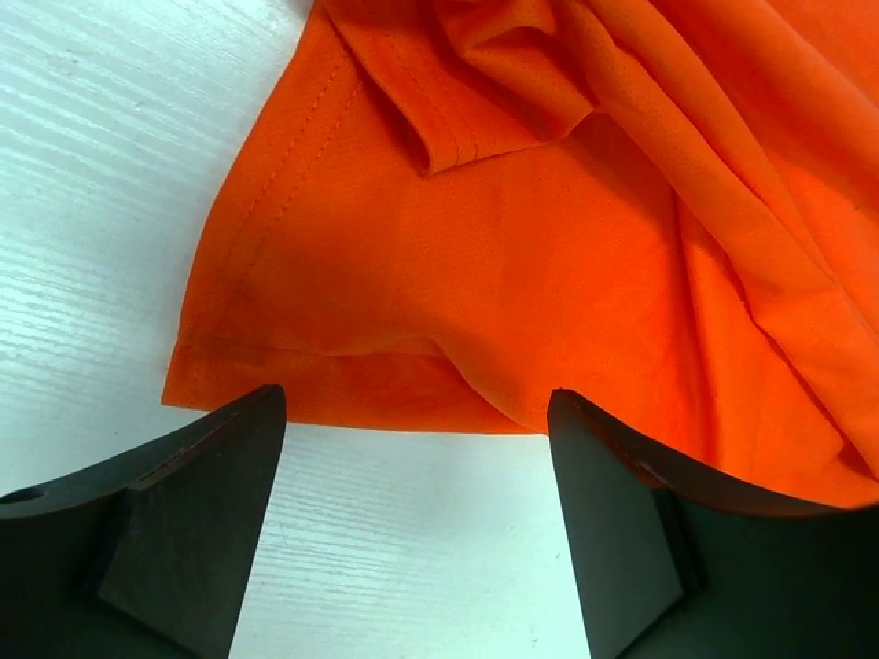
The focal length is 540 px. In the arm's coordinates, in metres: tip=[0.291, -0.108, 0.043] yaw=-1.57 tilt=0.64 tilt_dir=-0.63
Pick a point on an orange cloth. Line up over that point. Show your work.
Orange cloth: pixel (489, 205)
Going straight down, the gripper lands at: (384, 364)
Gap right in the image ≈ 0.034 m
Gap up in the image ≈ 0.048 m
Image right, in the arm's axes = (cos(yaw), sin(yaw)) = (cos(-1.57), sin(-1.57)) = (0.001, -1.000)
Image up, in the arm's axes = (-sin(yaw), cos(yaw)) = (1.000, 0.001)
Move = gap right × image right + gap up × image up = 0.034 × (0.001, -1.000) + 0.048 × (1.000, 0.001) = (0.048, -0.034) m
Goal = tip + move = (0.291, -0.108) + (0.048, -0.034) = (0.339, -0.142) m
Distance to move = √(0.048² + (-0.034)²) = 0.059 m
Lined up before the move (within 0.02 m)? 0.059 ≥ 0.02, so no
